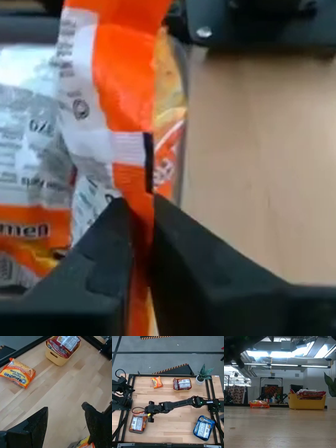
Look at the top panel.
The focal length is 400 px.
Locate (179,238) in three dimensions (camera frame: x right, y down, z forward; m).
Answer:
(0.002, 0.014, 0.083)

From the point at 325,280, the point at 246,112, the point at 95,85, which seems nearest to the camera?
the point at 95,85

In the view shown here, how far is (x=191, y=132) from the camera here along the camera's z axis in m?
0.275

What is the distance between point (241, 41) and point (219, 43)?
0.052 feet

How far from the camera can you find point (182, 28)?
0.998ft

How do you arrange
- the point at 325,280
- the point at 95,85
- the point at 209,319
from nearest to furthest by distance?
the point at 209,319
the point at 95,85
the point at 325,280

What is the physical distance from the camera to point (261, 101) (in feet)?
0.971

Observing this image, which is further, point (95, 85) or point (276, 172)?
point (276, 172)

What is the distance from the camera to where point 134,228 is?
0.097 meters

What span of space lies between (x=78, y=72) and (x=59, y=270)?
53 millimetres

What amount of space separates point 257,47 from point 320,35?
0.045 metres

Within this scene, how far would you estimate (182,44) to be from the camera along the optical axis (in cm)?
31.1

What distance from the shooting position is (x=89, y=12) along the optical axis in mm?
101

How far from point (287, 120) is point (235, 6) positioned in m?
0.092

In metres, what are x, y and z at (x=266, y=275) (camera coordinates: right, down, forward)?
(0.016, 0.018, 0.072)

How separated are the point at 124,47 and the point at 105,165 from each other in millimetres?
30

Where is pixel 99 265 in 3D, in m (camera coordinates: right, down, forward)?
(-0.012, 0.017, 0.069)

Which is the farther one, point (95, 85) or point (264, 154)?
point (264, 154)

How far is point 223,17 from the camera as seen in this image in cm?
30.1

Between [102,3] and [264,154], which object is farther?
[264,154]

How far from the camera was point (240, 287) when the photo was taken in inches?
2.60

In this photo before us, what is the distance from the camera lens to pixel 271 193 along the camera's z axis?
25.9 cm

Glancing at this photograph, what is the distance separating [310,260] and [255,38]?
0.509ft
